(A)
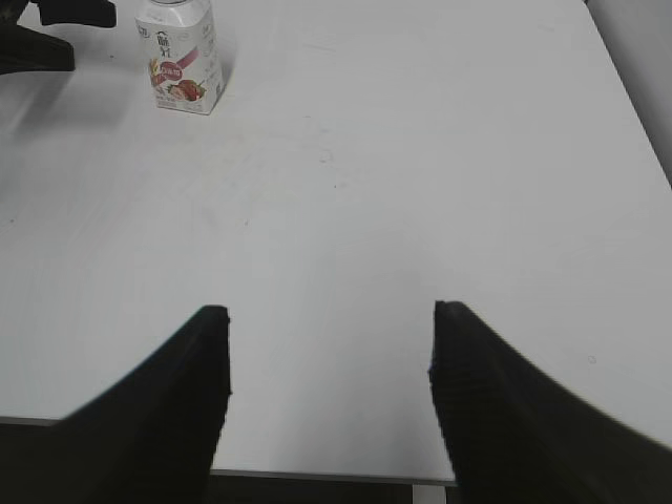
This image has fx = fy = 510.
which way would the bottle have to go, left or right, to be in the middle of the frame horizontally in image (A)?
right
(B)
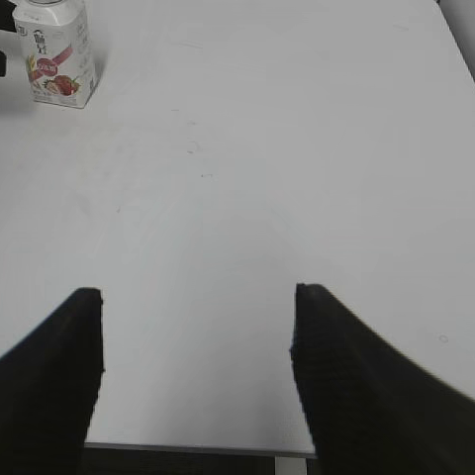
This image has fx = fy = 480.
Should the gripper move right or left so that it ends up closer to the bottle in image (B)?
left
